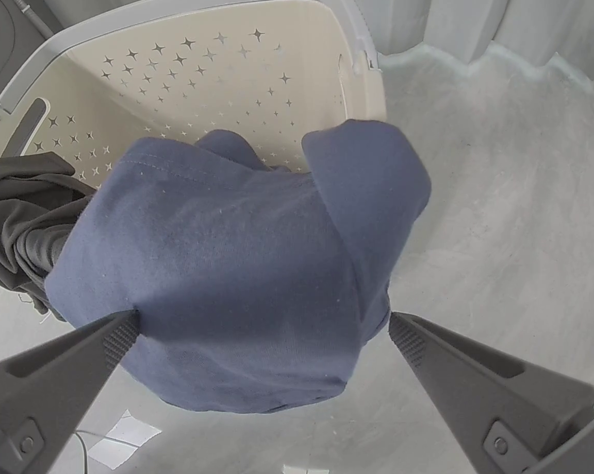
Query: Could you check if the spot at [465, 187] is closer to the camera than 10 inches? True or false?
Result: false
Query: The spot at [290, 249] is how far from the camera? Use a full sentence.
Result: The estimated depth of the spot at [290, 249] from the camera is 3.4 inches.
Query: Depth of the spot at [285, 64] from the viewer? Use a full sentence.
Result: The spot at [285, 64] is at a depth of 9.6 inches.
Query: Which is closest to the camera between the spot at [392, 382] and the spot at [299, 222]? Use a full sentence.
Result: Between the spot at [392, 382] and the spot at [299, 222], the one more in the foreground is the spot at [299, 222].
Query: Guess how far the spot at [372, 410] is from the lens. Use a full sentence.
Result: The distance between the camera and the spot at [372, 410] comes out to 14.8 inches.
